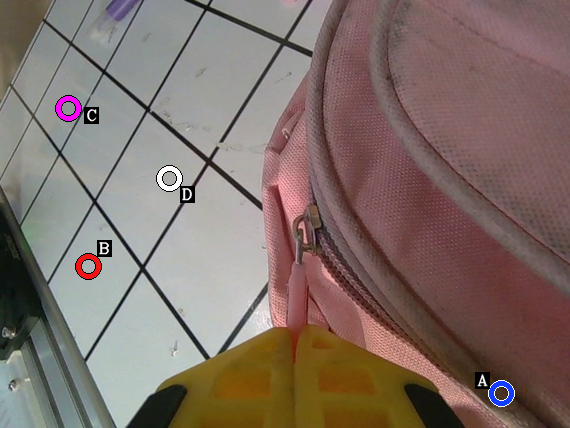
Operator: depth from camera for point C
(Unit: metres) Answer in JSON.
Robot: {"estimate_m": 0.387}
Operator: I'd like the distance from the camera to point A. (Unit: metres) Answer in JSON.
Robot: {"estimate_m": 0.078}
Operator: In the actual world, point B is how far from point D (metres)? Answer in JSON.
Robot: {"estimate_m": 0.118}
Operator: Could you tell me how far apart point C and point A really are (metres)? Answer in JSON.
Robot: {"estimate_m": 0.452}
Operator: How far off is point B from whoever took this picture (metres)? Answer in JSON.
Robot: {"estimate_m": 0.313}
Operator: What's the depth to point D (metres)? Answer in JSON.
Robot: {"estimate_m": 0.279}
